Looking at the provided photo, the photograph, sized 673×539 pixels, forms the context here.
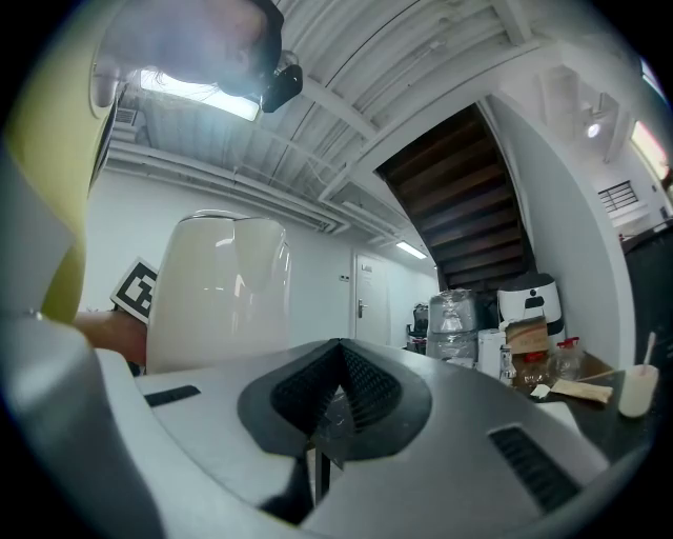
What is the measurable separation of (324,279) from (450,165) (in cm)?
228.2

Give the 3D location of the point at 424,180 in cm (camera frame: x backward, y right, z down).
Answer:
(-153.8, 96.8, -95.8)

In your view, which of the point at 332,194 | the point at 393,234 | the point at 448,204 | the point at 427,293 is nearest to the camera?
the point at 448,204

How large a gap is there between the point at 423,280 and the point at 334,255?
11.466ft

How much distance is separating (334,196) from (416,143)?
4.433 feet

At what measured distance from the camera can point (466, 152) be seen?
1.14 meters

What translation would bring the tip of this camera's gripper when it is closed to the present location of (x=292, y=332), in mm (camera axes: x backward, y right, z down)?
(-1967, -625, 874)

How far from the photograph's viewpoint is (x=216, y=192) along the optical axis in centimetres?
167.1

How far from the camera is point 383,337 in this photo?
316.7 cm

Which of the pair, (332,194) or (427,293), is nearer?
(332,194)

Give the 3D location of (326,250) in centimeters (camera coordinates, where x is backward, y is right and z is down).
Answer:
(-273.5, -20.4, -27.1)

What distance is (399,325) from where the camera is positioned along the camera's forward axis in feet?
11.85

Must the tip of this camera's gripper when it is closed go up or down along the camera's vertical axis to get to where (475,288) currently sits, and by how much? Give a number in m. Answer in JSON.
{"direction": "down", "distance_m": 0.305}

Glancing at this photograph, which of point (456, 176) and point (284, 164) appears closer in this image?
point (456, 176)

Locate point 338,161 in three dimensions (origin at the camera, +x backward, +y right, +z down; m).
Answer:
(-1.773, -0.002, -1.294)

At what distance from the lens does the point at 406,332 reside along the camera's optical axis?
12.449ft

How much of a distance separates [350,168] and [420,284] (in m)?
4.22

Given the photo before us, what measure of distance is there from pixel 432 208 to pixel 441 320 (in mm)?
1336

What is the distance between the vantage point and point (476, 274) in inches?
76.65

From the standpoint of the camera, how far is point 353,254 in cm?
310.3

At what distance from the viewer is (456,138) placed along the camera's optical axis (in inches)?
42.30

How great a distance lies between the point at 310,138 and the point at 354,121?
57.7 centimetres

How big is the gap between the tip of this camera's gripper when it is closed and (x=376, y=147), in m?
1.76

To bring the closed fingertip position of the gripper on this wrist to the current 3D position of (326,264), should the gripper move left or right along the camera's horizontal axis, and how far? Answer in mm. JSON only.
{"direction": "left", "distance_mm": 192}

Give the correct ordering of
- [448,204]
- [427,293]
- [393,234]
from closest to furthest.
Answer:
[448,204]
[393,234]
[427,293]

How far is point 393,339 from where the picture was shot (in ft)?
11.13

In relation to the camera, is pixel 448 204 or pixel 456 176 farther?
pixel 448 204
